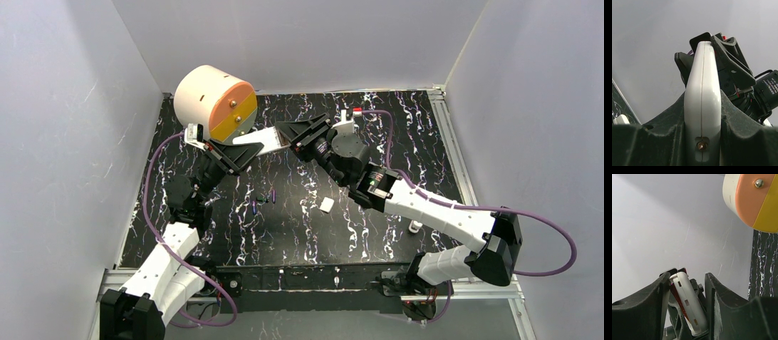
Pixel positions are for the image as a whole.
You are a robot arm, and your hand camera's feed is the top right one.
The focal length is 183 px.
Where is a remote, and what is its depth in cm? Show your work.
Position in the image: (702, 93)
Endpoints: (684, 105), (721, 105)
Size in the image = 721 - 684 = 37 px
Physical size ~ 1.7 cm
Distance = focal length * physical size / size in the image = 183 * 1.7 / 37 = 8.4 cm
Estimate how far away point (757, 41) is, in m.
0.815
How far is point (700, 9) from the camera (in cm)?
80.6
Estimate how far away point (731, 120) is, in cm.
8.4
